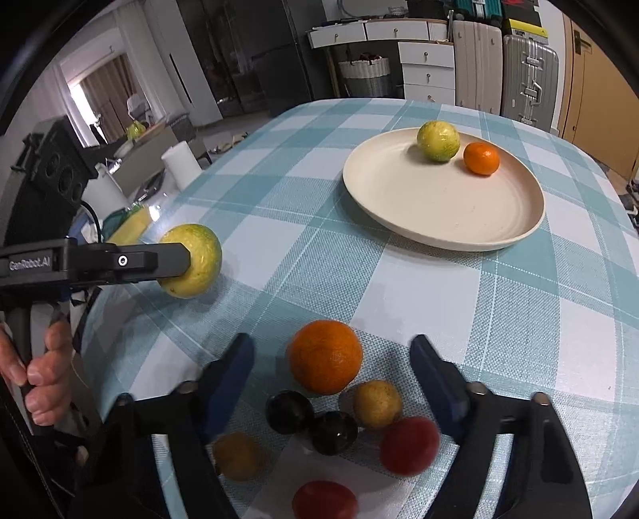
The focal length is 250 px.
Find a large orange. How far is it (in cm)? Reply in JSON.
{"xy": [326, 356], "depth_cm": 11.3}
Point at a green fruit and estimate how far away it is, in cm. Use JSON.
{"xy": [438, 141], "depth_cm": 19.9}
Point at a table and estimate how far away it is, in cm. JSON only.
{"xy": [519, 319], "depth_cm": 12.7}
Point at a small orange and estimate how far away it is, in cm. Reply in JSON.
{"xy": [481, 159], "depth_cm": 18.7}
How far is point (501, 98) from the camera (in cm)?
86.8
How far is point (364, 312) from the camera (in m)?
0.155
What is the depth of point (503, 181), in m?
0.195
